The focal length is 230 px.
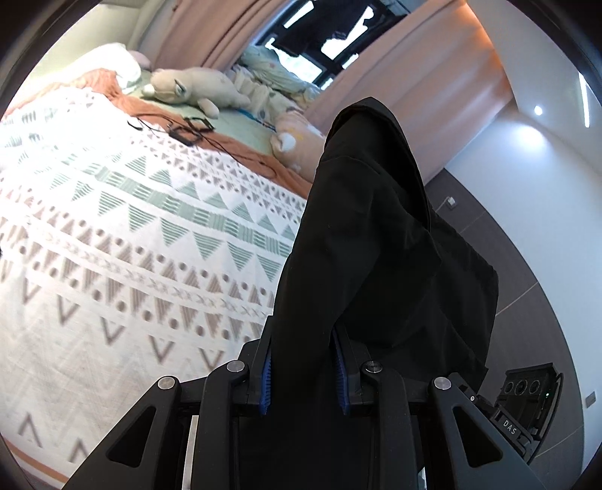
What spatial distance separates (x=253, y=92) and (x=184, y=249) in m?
1.34

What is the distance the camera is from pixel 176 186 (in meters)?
0.51

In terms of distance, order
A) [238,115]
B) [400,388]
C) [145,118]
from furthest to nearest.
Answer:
[238,115], [145,118], [400,388]

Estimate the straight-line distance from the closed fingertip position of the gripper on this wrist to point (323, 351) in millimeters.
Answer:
43

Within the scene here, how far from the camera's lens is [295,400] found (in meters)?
0.09

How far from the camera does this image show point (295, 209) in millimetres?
826

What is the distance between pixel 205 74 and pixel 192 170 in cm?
73.1

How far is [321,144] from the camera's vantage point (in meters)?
1.05

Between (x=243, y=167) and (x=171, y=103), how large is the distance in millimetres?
534

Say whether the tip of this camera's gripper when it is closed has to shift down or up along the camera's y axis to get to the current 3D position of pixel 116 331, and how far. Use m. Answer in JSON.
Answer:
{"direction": "down", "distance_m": 0.066}

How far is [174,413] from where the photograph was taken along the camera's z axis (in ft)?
0.17

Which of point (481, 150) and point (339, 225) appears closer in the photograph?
point (339, 225)

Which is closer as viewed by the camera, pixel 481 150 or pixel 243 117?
pixel 243 117

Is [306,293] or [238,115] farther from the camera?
[238,115]

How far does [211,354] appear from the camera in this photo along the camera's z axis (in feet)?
1.09

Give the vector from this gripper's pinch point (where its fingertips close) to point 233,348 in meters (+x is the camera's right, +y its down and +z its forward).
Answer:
(-0.117, 0.113, 0.236)

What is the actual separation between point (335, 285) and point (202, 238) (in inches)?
17.73

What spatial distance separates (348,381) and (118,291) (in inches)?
14.63

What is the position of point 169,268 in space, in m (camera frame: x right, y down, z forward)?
(-0.242, 0.013, 0.377)

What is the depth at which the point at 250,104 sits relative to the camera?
48.41 inches

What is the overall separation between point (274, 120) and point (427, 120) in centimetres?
120.5

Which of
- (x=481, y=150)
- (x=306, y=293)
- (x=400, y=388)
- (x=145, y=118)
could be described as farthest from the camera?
(x=481, y=150)

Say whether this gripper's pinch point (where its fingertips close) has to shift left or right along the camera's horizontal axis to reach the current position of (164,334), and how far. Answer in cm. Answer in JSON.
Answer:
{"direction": "left", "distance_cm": 21.1}

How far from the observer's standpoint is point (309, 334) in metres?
0.09

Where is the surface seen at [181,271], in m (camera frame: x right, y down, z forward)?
(-0.225, 0.017, 0.391)

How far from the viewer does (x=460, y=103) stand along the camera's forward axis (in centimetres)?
123.2

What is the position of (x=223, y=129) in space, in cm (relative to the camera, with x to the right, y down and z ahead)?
(-35.3, -60.3, 88.4)
